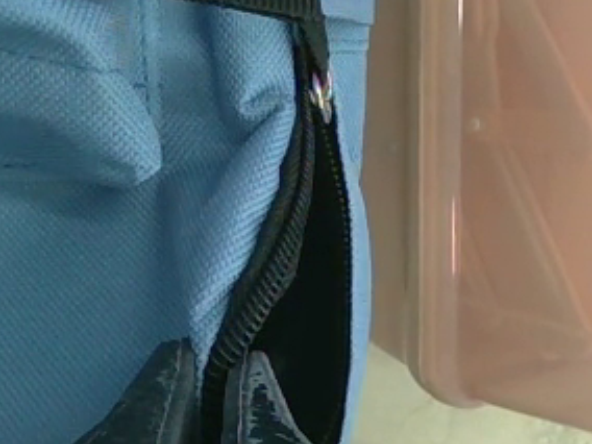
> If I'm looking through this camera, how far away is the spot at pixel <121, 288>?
about 6.9 inches
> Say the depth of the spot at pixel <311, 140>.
about 6.5 inches
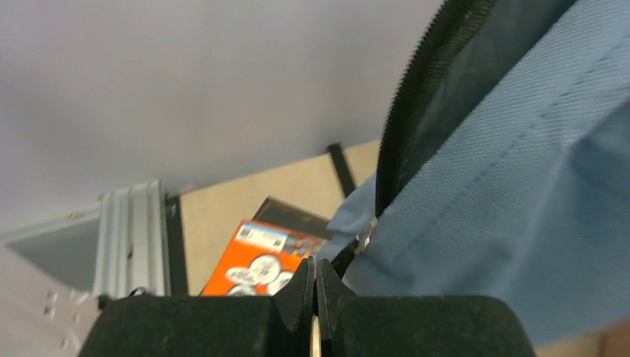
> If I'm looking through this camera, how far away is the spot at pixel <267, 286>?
about 15.3 inches
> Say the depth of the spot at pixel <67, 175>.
about 18.6 inches
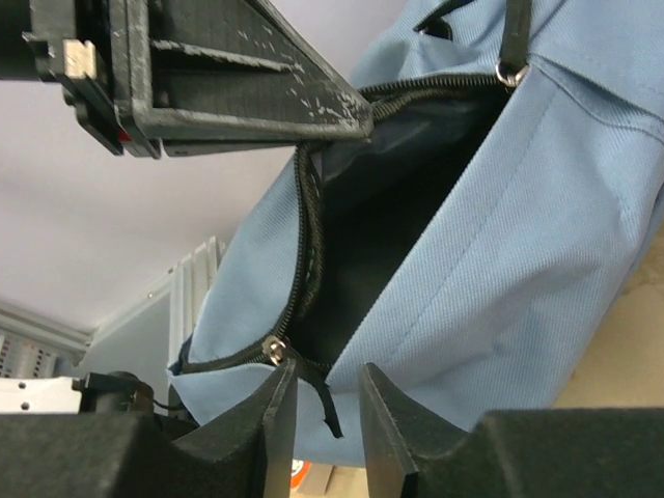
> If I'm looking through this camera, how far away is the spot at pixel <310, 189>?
about 6.7 inches
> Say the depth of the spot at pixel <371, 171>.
about 7.9 inches
